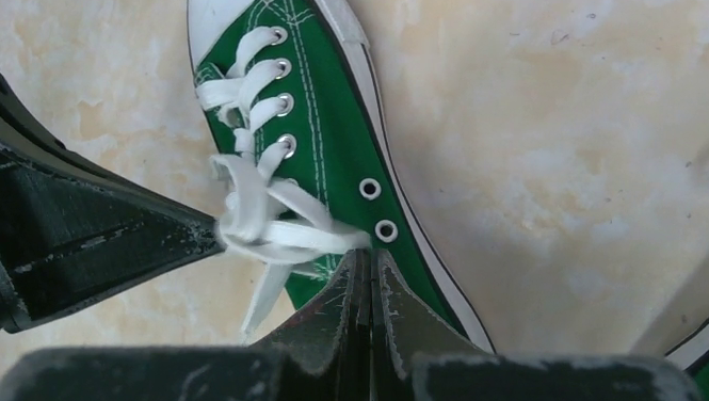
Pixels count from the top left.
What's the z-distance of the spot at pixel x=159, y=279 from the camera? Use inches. 11.8
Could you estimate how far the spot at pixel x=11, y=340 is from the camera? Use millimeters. 389
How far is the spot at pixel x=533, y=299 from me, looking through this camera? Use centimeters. 18.1
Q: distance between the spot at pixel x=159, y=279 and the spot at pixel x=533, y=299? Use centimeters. 22.8
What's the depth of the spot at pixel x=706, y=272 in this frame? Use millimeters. 151
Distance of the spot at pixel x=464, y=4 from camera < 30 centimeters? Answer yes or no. Yes
